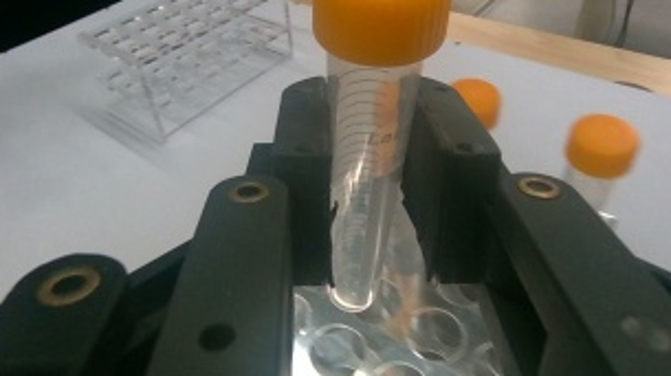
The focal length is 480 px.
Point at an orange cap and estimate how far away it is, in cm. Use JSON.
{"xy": [601, 148], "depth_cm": 15.1}
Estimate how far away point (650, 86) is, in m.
0.42
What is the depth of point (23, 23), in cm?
82.8
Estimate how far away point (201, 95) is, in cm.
41.0
